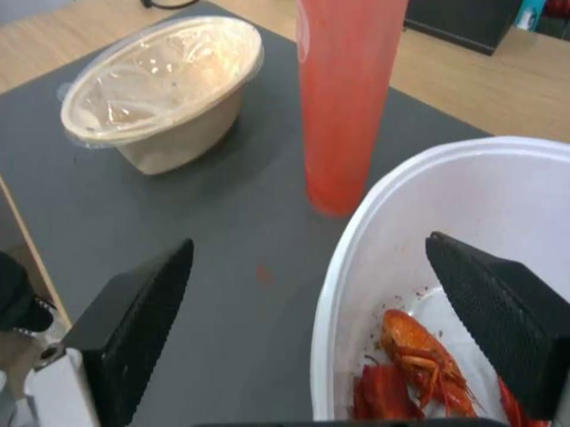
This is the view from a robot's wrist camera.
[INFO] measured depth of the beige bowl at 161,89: 13in
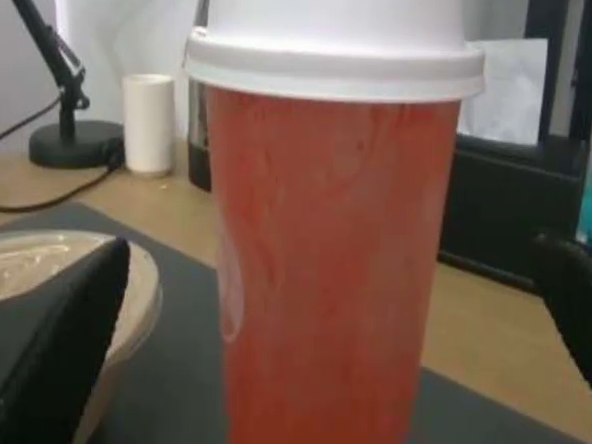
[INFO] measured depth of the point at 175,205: 24in
